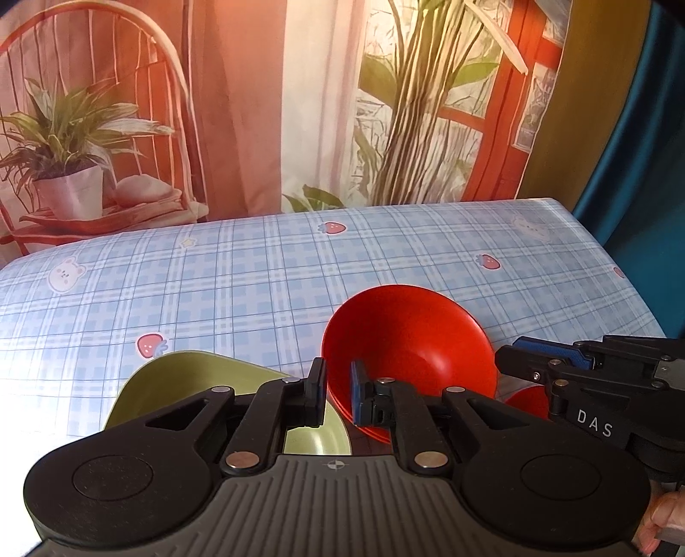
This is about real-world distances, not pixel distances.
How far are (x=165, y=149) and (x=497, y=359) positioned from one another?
452 mm

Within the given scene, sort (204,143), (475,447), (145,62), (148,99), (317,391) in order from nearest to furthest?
(475,447) < (317,391) < (145,62) < (148,99) < (204,143)

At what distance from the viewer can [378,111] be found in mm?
382

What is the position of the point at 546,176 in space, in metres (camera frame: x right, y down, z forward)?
(0.479, -0.253, 0.584)

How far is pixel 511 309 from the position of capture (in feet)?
1.006

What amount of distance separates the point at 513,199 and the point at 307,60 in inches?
16.39

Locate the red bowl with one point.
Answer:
(410,337)

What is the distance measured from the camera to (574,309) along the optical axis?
1.029 feet

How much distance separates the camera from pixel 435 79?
34.3 cm

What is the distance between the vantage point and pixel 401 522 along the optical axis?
0.041m

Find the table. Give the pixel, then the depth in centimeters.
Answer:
(257, 265), 31.9 centimeters

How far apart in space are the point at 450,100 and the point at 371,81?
0.116 meters

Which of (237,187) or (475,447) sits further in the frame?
(237,187)

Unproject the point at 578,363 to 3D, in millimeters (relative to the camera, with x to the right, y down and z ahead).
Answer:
(147, 46, 150)

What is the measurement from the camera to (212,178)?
0.424 m

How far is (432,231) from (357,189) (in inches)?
6.09

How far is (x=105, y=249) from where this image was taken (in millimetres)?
322

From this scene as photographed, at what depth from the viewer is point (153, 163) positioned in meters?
0.376

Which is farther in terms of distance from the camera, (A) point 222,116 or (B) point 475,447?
(A) point 222,116
